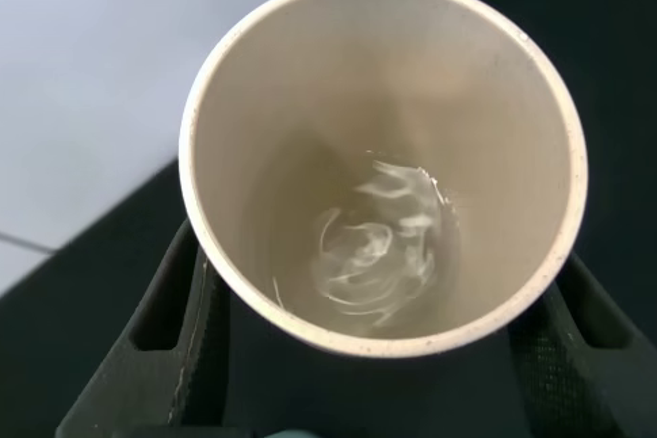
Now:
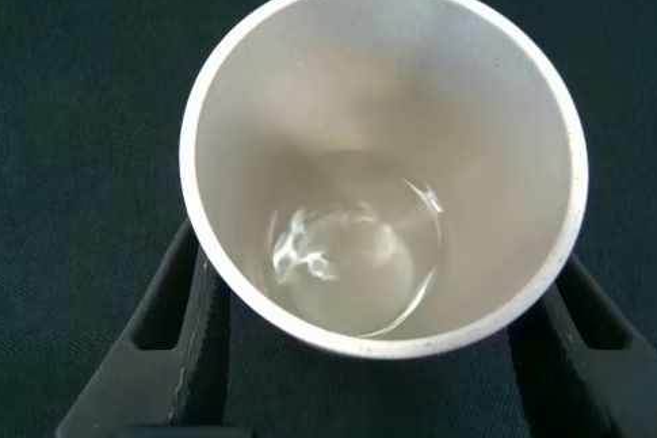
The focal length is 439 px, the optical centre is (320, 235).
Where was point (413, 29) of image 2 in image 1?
moved
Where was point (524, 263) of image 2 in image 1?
on the gripper
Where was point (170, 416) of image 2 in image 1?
on the gripper
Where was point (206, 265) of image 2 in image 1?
on the gripper
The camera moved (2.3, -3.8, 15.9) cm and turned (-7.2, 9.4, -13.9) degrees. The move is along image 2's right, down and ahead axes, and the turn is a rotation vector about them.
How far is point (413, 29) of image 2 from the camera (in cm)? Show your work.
Match in image 1: it moved, so can't triangulate
Depth by eye ≈ 9.9 cm
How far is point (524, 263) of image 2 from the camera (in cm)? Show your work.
Match in image 1: it moves with the camera, so can't triangulate
Depth by eye ≈ 8.6 cm
